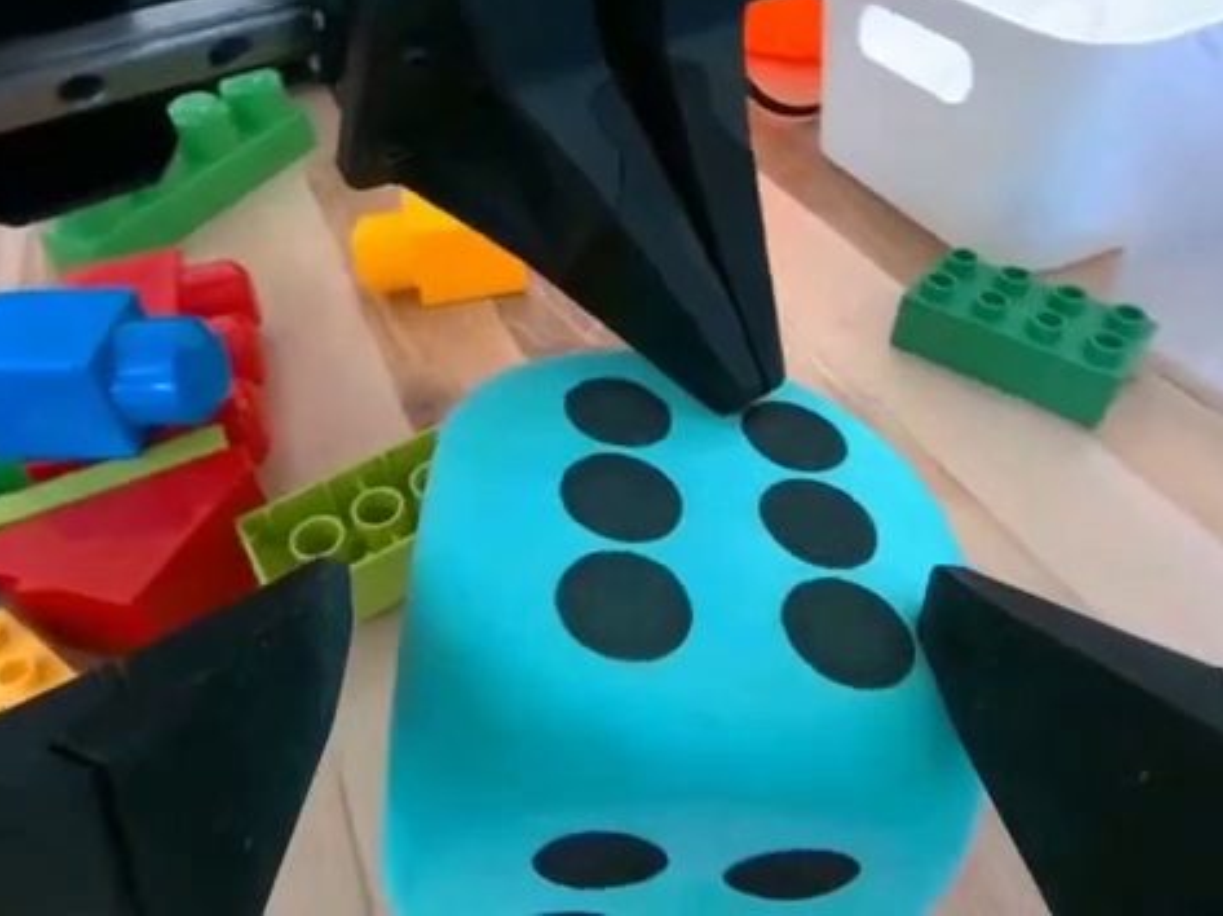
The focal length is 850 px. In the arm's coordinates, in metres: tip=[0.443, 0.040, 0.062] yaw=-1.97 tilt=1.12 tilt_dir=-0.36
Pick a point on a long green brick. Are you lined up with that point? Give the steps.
Long green brick: at (347, 518)
Where the gripper would land if lowered vertically: (646, 596)
Offset right in the image ≈ -0.072 m
Offset up in the image ≈ 0.076 m
Image right, in the arm's axes = (cos(yaw), sin(yaw)) = (cos(-1.97), sin(-1.97)) = (-0.389, -0.921)
Image up, in the arm's axes = (-sin(yaw), cos(yaw)) = (0.921, -0.389)
Move = offset right × image right + offset up × image up = -0.072 × (-0.389, -0.921) + 0.076 × (0.921, -0.389) = (0.098, 0.037) m
New position = tip + move = (0.443, 0.040) + (0.098, 0.037) = (0.541, 0.077) m
Length of the move = √(0.098² + 0.037²) = 0.105 m
Lined up (within 0.02 m)? 0.105 ≥ 0.02, so no
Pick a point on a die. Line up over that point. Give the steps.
Die: at (676, 746)
Where the gripper would land if lowered vertically: (646, 596)
Offset right in the image ≈ 0.002 m
Offset up in the image ≈ -0.020 m
Image right, in the arm's axes = (cos(yaw), sin(yaw)) = (cos(-1.97), sin(-1.97)) = (-0.389, -0.921)
Image up, in the arm's axes = (-sin(yaw), cos(yaw)) = (0.921, -0.389)
Move = offset right × image right + offset up × image up = 0.002 × (-0.389, -0.921) + (-0.020) × (0.921, -0.389) = (-0.019, 0.006) m
New position = tip + move = (0.443, 0.040) + (-0.019, 0.006) = (0.424, 0.046) m
Length of the move = √((-0.019)² + 0.006²) = 0.01992 m
Already lined up (within 0.02 m)? 0.01992 < 0.02, so yes
